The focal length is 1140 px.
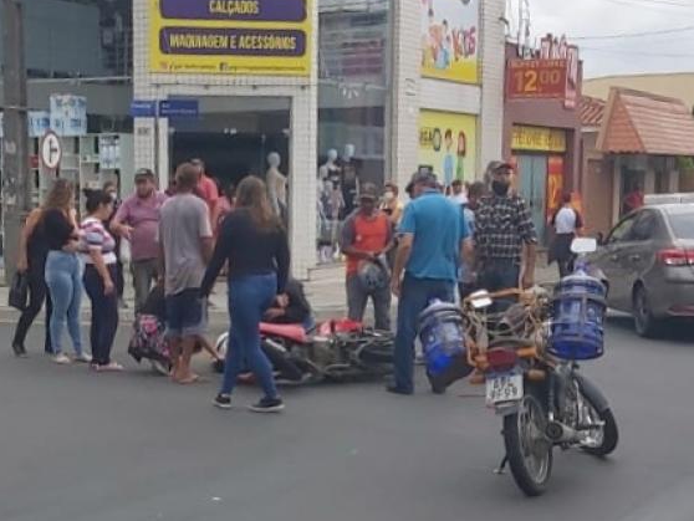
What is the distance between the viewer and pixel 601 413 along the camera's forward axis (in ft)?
23.5

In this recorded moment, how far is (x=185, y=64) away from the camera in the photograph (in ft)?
60.4

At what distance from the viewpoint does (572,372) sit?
23.1 ft

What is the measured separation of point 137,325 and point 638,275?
605 cm

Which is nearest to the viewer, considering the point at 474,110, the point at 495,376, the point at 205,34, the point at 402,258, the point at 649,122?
the point at 495,376

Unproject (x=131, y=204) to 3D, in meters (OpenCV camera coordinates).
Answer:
(-2.28, -0.59, 11.92)

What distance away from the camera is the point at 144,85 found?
60.4 ft

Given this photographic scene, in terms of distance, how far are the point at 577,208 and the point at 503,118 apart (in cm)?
569

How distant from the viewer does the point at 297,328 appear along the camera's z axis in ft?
32.2

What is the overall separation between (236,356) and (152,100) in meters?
10.3

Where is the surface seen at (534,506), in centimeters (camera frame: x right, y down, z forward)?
(102, 134, 629)

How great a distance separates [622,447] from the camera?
7681 mm

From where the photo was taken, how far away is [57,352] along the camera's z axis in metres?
11.0

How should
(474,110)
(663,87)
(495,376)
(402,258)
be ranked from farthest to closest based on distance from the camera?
(663,87) → (474,110) → (402,258) → (495,376)

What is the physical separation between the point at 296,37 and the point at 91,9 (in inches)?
140

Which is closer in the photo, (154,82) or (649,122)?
(154,82)

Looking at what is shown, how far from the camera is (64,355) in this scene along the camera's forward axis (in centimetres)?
1110

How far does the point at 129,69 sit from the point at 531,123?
10.8 m

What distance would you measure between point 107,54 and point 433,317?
13.6 meters

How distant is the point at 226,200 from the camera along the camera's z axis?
15447 mm

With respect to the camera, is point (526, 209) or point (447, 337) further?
point (526, 209)

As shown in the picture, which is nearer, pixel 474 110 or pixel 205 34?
pixel 205 34

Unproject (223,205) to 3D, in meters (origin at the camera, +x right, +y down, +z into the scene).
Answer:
(-1.56, -0.69, 14.29)
